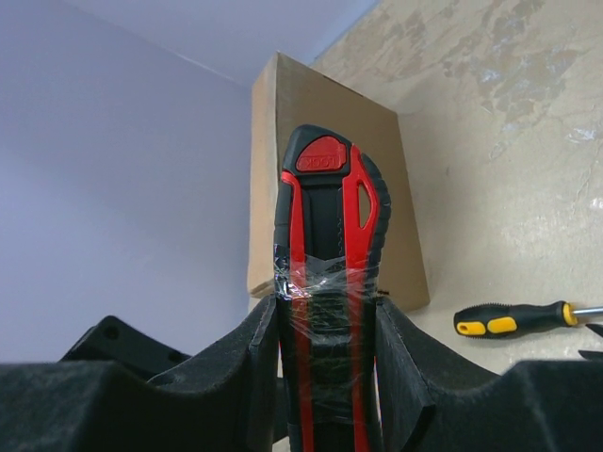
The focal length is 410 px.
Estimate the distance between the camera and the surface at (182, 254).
775 millimetres
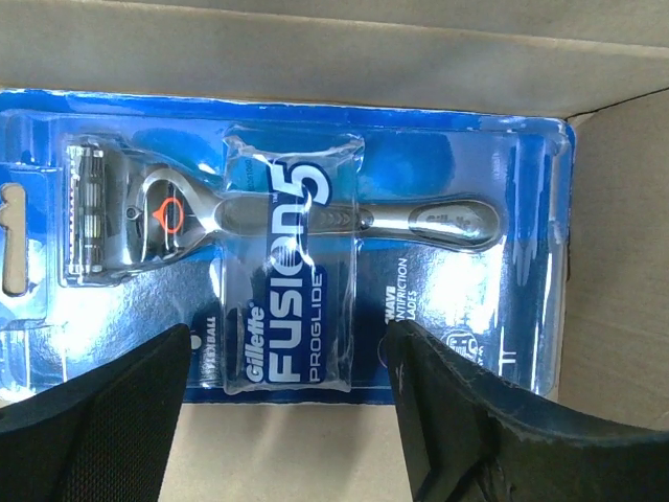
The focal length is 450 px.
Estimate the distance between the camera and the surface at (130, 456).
91 millimetres
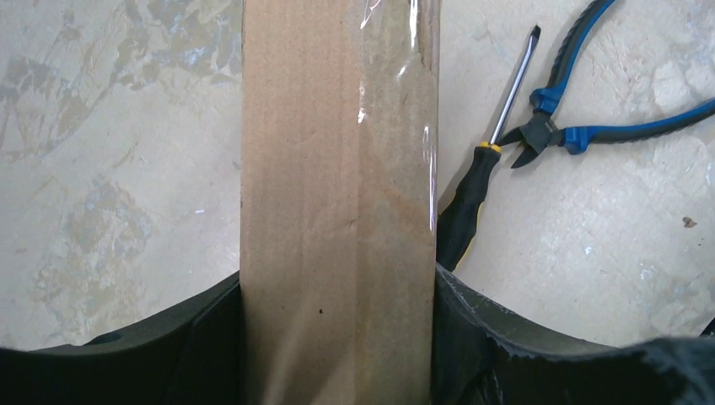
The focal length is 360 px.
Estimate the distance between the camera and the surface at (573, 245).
273 millimetres
